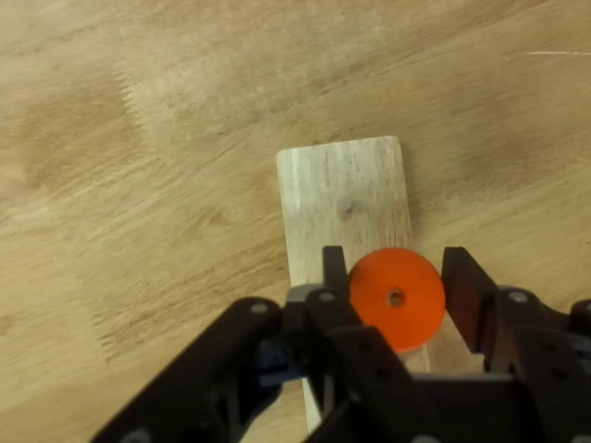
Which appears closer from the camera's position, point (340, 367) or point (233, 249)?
point (340, 367)

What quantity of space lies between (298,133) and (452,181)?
0.240 feet

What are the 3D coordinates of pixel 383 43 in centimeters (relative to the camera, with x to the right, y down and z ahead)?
(4.1, -8.2, 20.7)

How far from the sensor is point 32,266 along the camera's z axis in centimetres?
21.1

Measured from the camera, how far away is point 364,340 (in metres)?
0.098

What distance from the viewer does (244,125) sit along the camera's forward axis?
0.209 m

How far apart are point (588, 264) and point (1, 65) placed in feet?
0.932

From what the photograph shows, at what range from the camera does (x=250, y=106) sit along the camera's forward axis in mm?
209

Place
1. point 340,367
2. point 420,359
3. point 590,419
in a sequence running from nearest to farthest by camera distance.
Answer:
point 590,419, point 340,367, point 420,359

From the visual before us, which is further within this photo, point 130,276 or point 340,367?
point 130,276

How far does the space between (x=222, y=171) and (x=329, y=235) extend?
5.8 cm

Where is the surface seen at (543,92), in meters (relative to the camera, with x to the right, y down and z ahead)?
(0.113, -0.059, 0.202)

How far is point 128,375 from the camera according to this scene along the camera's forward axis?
0.676 feet

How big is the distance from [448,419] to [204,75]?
0.181 metres

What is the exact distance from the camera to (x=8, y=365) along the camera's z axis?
0.209m

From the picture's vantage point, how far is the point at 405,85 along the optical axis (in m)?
0.206

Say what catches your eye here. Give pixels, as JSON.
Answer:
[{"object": "wooden stand", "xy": [339, 236]}]

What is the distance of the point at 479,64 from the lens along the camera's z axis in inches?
8.05
